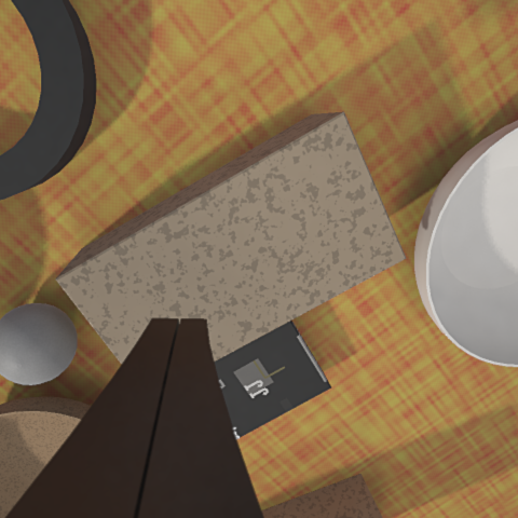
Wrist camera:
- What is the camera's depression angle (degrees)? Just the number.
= 69
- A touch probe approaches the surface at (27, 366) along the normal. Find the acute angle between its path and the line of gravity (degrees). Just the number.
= 10
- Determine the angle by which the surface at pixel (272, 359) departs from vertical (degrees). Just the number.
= 90
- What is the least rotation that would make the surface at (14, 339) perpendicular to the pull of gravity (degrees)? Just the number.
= 36
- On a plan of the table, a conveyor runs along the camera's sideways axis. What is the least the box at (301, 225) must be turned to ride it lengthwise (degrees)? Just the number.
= 28
